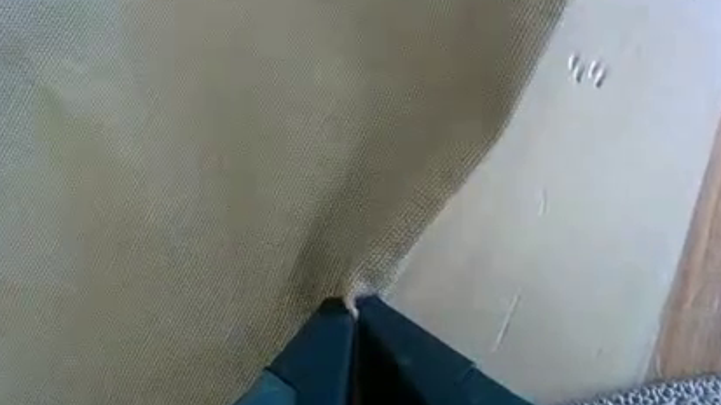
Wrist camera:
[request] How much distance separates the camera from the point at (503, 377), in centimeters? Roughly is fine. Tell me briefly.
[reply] The estimated depth of the point at (503, 377) from the camera is 10 cm.
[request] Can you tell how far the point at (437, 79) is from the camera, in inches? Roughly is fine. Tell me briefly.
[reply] The point at (437, 79) has a depth from the camera of 5 in.
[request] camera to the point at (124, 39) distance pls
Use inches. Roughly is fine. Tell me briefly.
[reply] The point at (124, 39) lies at roughly 5 in from the camera.
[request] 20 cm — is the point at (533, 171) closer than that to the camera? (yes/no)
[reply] Yes.
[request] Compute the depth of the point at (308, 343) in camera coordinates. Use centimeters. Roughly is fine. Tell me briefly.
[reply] In this image, the depth of the point at (308, 343) is roughly 8 cm.
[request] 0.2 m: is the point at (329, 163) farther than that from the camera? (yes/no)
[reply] No.
